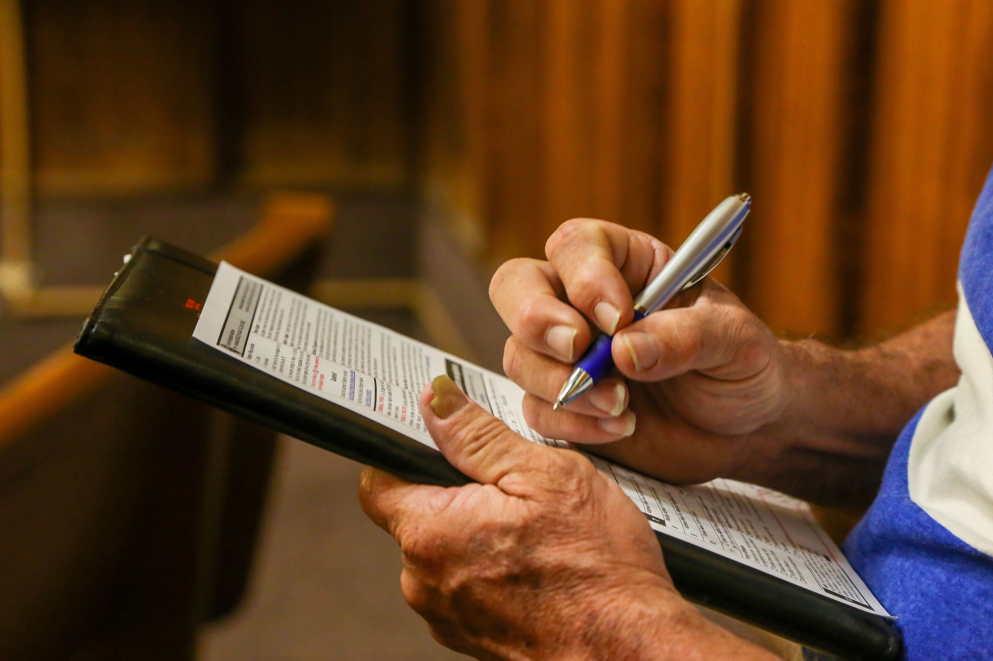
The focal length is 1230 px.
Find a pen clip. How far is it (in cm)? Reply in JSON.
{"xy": [714, 259], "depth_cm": 48.7}
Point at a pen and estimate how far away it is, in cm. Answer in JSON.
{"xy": [666, 286], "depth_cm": 47.9}
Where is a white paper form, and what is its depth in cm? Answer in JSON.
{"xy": [402, 377], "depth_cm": 48.0}
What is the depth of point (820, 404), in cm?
54.9
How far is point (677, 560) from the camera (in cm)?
43.2
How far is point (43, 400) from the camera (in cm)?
62.7
